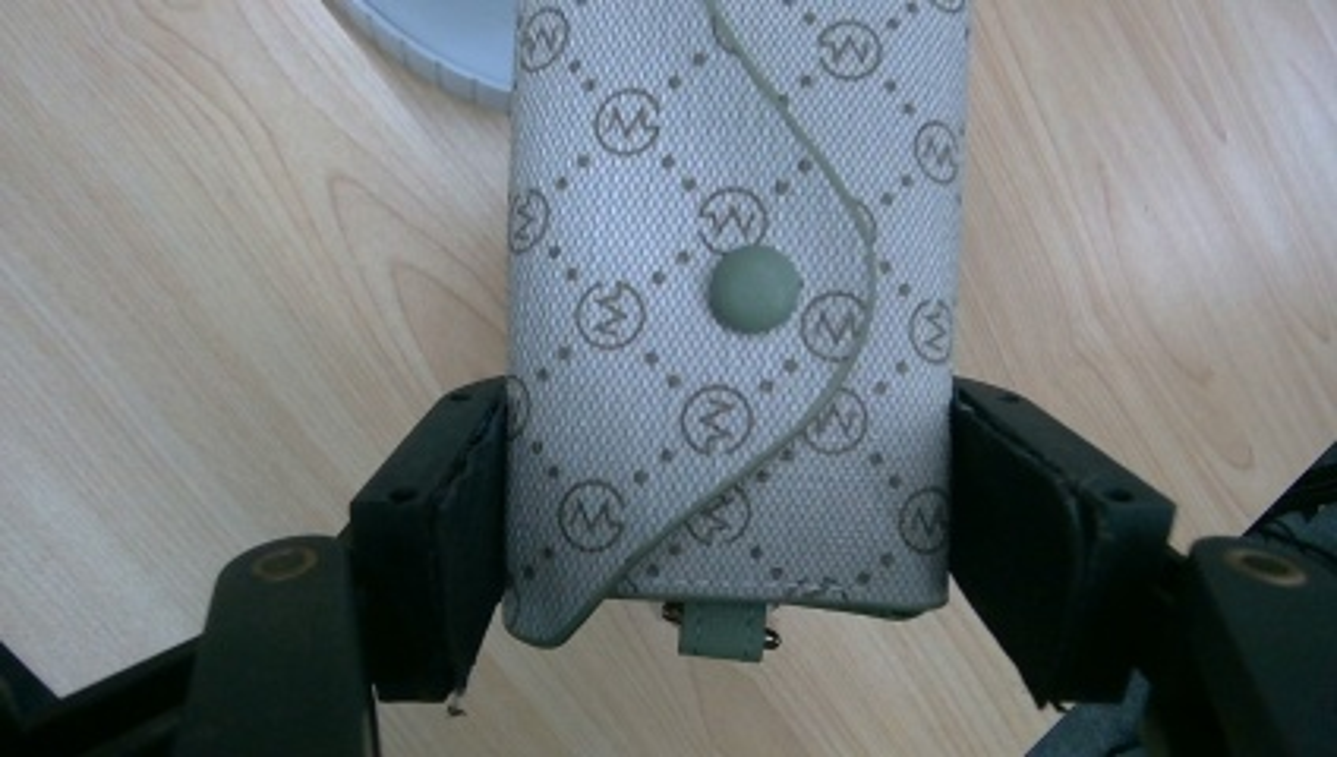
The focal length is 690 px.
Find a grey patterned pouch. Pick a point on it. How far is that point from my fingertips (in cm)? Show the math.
Where the fingertips would meet: at (721, 418), depth ≈ 11.2 cm
Grey patterned pouch: at (733, 298), depth ≈ 7.8 cm
Ahead = object depth - fingertip depth = 7.8 - 11.2 = -3.4 cm
Right of the fingertips ≈ -0.1 cm
Down from the fingertips ≈ -1.6 cm
Straight-line distance = sqrt(ahead^2 + right^2 + down^2) = sqrt((-3.4)^2 + (-0.1)^2 + (-1.6)^2) = 3.8 cm
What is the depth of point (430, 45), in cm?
17.9
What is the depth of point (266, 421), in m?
0.18
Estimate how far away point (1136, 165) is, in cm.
25.6
